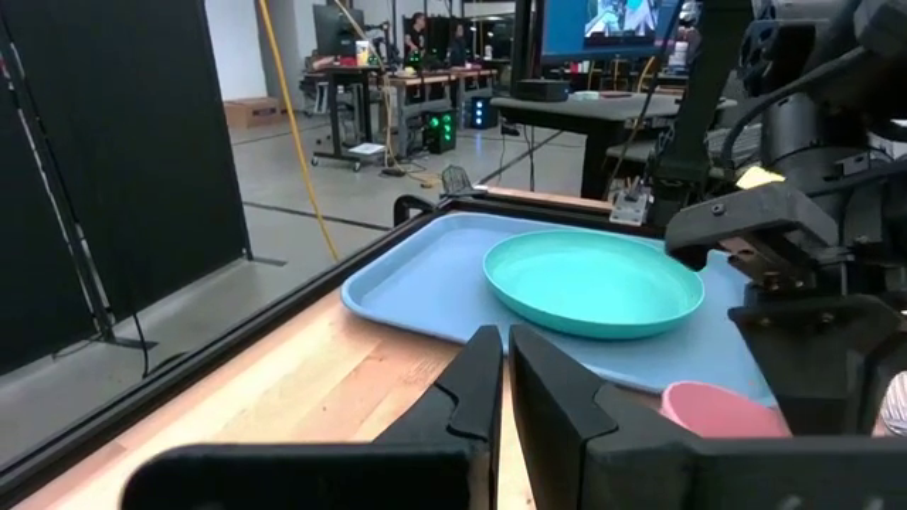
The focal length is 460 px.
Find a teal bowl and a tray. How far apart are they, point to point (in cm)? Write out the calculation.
Teal bowl: pixel (590, 284), depth ≈ 56.9 cm
Tray: pixel (420, 291), depth ≈ 55.1 cm
Gap in the image plane ≈ 20.9 cm
Depth gap = 56.9 - 55.1 = 1.8 cm
Straight-line distance = sqrt(gap in the image plane^2 + depth gap^2) = sqrt(20.9^2 + 1.8^2) = 21.0 cm
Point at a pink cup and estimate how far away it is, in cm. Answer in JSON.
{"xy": [716, 412], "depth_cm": 20.9}
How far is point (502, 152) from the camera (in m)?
4.46
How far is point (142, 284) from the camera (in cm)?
201.6
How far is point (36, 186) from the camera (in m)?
1.61
